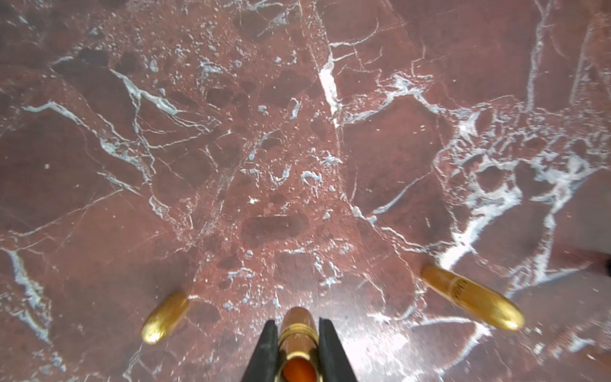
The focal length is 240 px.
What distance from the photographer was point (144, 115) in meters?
0.18

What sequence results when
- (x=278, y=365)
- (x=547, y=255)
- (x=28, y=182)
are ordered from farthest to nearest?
(x=547, y=255) > (x=28, y=182) > (x=278, y=365)

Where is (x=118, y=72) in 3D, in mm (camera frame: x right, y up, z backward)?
(-141, 83, -178)

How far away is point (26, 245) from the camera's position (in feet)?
0.56

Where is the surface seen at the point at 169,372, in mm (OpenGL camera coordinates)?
(-104, -129, -181)

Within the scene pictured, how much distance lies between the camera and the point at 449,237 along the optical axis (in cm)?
20.8

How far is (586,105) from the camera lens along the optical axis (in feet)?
0.73

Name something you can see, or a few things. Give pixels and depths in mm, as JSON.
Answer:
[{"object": "lipstick", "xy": [297, 346], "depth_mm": 77}, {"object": "gold neighbour", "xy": [165, 317], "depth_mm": 154}]

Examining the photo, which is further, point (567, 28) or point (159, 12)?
point (567, 28)

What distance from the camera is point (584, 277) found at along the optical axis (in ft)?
0.73

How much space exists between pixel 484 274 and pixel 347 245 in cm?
12.2

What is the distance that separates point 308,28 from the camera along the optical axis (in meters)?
0.19

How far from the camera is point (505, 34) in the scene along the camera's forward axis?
0.21m

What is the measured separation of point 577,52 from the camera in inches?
8.72

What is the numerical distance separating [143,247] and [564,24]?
0.39 m

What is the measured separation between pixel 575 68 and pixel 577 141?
0.06 meters

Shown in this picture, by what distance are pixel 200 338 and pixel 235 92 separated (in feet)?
0.59

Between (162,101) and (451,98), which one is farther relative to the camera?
(451,98)
